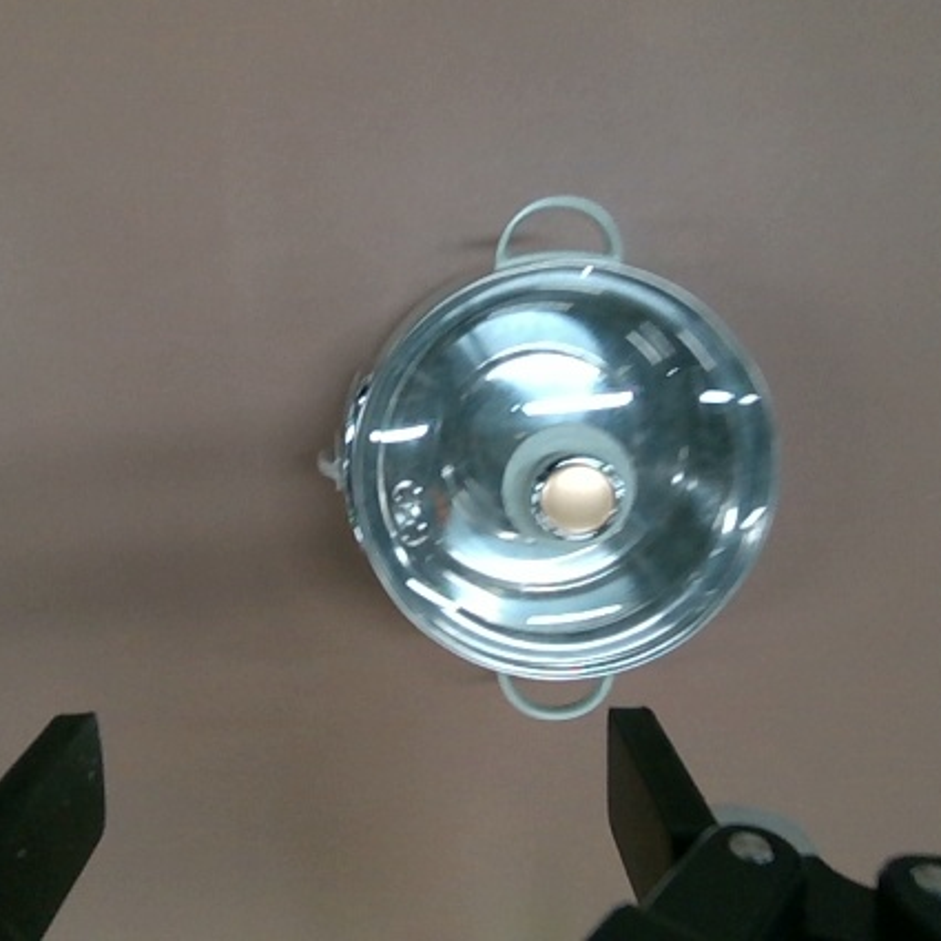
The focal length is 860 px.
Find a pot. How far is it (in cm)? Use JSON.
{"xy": [552, 463], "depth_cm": 44.2}
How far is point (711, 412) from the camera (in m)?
0.519
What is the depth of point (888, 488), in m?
0.615
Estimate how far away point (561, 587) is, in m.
0.573
